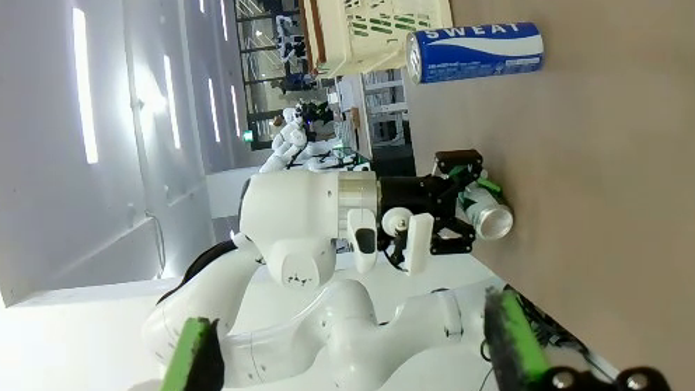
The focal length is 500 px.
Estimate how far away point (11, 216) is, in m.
2.017
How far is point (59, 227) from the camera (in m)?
2.475
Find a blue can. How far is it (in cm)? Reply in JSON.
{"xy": [472, 53], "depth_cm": 45.9}
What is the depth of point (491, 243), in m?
0.716
